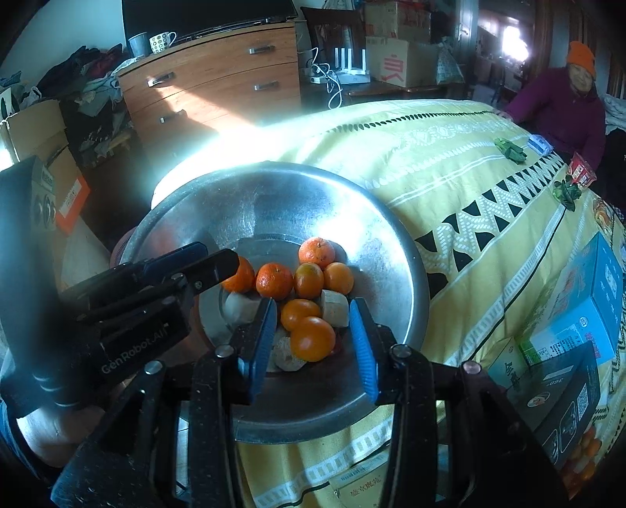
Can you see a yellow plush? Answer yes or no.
no

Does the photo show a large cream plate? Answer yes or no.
no

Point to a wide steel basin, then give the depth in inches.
<363, 211>, 10 inches

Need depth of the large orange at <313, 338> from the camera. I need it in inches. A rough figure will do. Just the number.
7

